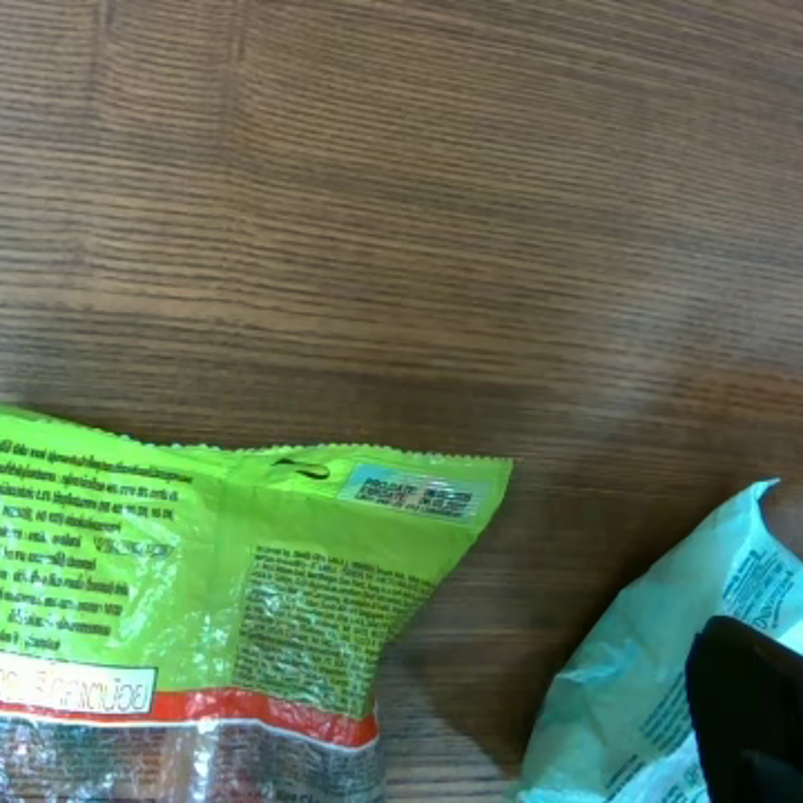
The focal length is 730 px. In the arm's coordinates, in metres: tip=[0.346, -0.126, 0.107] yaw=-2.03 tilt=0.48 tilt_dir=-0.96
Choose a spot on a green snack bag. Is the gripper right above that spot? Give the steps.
Green snack bag: pixel (192, 581)
Where the gripper would land: (239, 522)
Gap right in the image ≈ -0.012 m
Gap up in the image ≈ -0.015 m
Image right, in the arm's axes = (cos(yaw), sin(yaw)) = (cos(-2.03), sin(-2.03)) = (-0.443, -0.896)
Image up, in the arm's axes = (-sin(yaw), cos(yaw)) = (0.896, -0.443)
Move = gap right × image right + gap up × image up = -0.012 × (-0.443, -0.896) + (-0.015) × (0.896, -0.443) = (-0.008, 0.017) m
New position = tip + move = (0.346, -0.126) + (-0.008, 0.017) = (0.338, -0.109) m
Distance to move = √((-0.008)² + 0.017²) = 0.019 m
Lined up (within 0.02 m)? 0.019 < 0.02, so yes
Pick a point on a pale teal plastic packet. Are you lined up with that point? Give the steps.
Pale teal plastic packet: pixel (614, 743)
Where the gripper would land: (239, 522)
Gap right in the image ≈ 0.112 m
Gap up in the image ≈ -0.072 m
Image right, in the arm's axes = (cos(yaw), sin(yaw)) = (cos(-2.03), sin(-2.03)) = (-0.443, -0.896)
Image up, in the arm's axes = (-sin(yaw), cos(yaw)) = (0.896, -0.443)
Move = gap right × image right + gap up × image up = 0.112 × (-0.443, -0.896) + (-0.072) × (0.896, -0.443) = (-0.114, -0.068) m
New position = tip + move = (0.346, -0.126) + (-0.114, -0.068) = (0.232, -0.194) m
Distance to move = √((-0.114)² + (-0.068)²) = 0.133 m
Lined up (within 0.02 m)? 0.133 ≥ 0.02, so no
